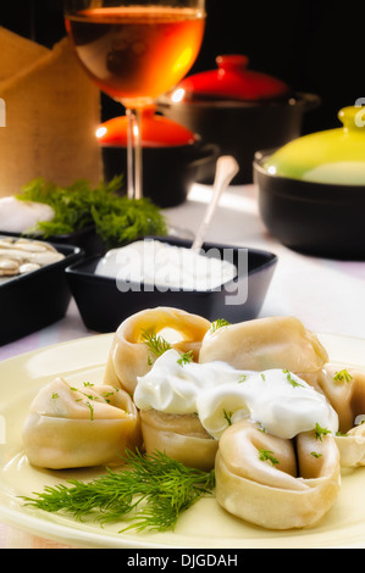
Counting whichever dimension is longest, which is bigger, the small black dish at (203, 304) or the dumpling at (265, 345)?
small black dish
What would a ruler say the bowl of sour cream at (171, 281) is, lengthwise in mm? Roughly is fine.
104
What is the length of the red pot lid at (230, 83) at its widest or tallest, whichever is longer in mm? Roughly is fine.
91
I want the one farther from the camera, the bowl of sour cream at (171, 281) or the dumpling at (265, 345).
bowl of sour cream
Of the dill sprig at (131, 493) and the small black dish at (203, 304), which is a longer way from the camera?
small black dish
